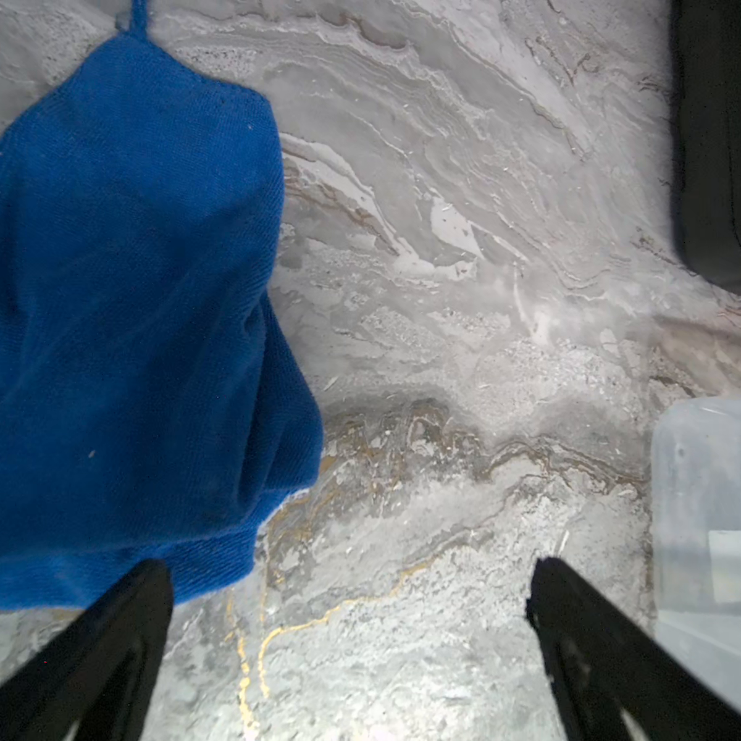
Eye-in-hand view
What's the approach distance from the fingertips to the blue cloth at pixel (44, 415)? 5.2cm
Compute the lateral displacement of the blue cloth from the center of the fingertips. left: 10.3cm
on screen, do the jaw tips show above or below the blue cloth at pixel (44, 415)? below
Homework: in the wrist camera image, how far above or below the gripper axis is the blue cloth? up: 0.8cm
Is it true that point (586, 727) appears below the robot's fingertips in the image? yes
